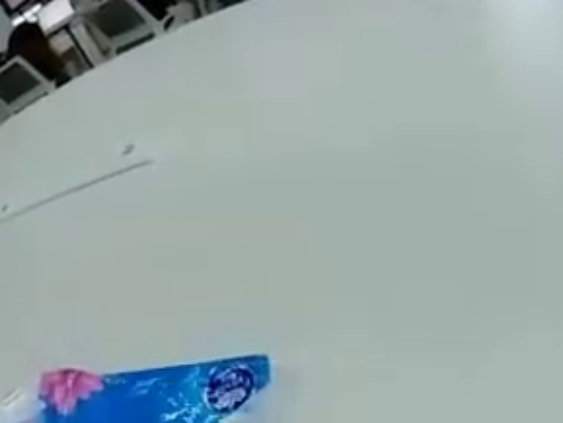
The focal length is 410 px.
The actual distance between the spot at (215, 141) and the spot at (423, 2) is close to 13.5 in.
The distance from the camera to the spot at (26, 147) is 24.4 in.
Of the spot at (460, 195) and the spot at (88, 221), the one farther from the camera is the spot at (88, 221).
